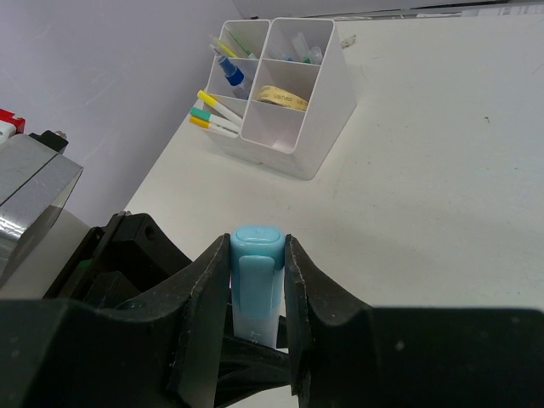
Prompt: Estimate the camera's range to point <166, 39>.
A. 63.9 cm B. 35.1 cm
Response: A

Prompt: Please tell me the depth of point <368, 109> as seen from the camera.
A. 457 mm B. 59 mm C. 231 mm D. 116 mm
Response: A

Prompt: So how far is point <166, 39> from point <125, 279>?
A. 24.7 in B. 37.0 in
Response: A

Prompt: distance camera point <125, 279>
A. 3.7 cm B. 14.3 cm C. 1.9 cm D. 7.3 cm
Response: B

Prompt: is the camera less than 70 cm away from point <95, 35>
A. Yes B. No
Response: A

